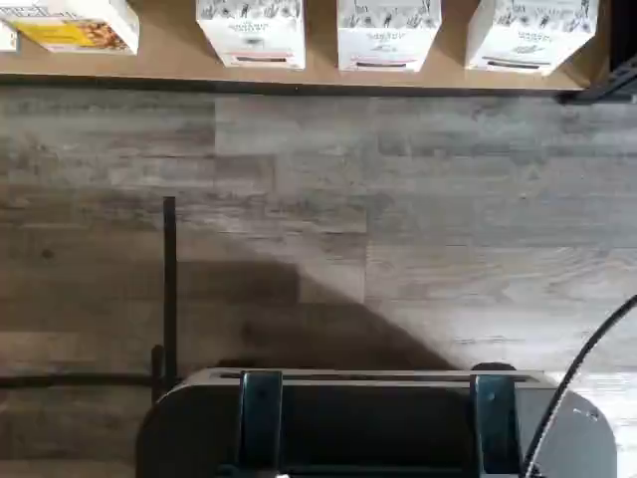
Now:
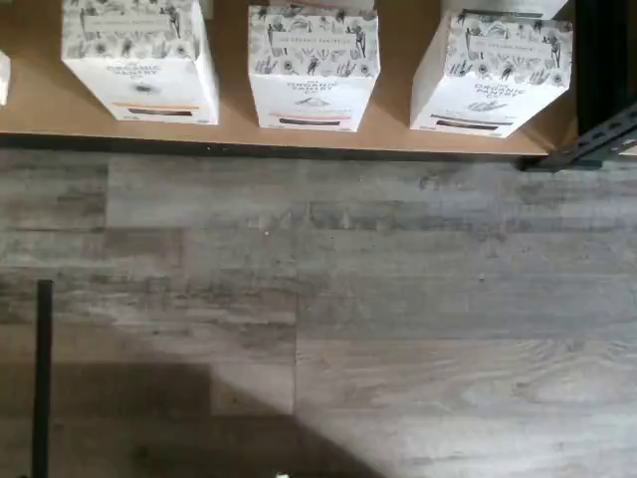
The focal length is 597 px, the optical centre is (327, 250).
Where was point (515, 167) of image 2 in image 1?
[555, 101]
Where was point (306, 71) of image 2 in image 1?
[382, 24]
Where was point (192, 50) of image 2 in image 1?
[294, 10]
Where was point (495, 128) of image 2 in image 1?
[537, 68]
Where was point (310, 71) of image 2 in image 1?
[385, 24]
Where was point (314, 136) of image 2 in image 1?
[383, 77]
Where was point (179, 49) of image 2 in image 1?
[284, 10]
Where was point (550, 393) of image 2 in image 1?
[578, 292]
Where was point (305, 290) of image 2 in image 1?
[373, 206]
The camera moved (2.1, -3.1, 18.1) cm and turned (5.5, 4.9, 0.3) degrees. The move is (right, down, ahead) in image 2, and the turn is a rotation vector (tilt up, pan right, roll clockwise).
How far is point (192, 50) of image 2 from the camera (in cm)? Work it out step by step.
In image 1: (294, 10)
Lens distortion: small
Without the rotation = (294, 10) rotated by (-5.5, -4.9, -0.3) degrees = (243, 73)
Disparity in x = 243 - 192 = 51 px
Pixels from centre = 243 - 327 = -84 px
Depth = (focal length * move right - pixels from centre * move ahead) / disparity = (597 * 2.1 - (-84) * 18.1) / 51 = (1253.7 - (-1520.4)) / 51 = 2774.1 / 51 = 54.4 cm
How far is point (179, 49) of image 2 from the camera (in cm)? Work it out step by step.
In image 1: (284, 10)
Lens distortion: small
Without the rotation = (284, 10) rotated by (-5.5, -4.9, -0.3) degrees = (233, 73)
Disparity in x = 233 - 179 = 54 px
Pixels from centre = 233 - 327 = -94 px
Depth = (focal length * move right - pixels from centre * move ahead) / disparity = (597 * 2.1 - (-94) * 18.1) / 54 = (1253.7 - (-1701.4)) / 54 = 2955.1 / 54 = 54.7 cm
